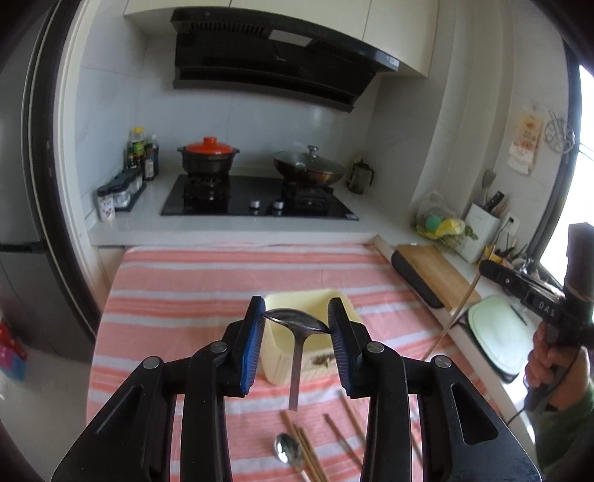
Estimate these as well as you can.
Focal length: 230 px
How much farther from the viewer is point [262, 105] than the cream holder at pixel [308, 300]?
53.8 cm.
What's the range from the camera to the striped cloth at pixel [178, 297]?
47.6 cm.
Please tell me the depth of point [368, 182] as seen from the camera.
120.8 cm.
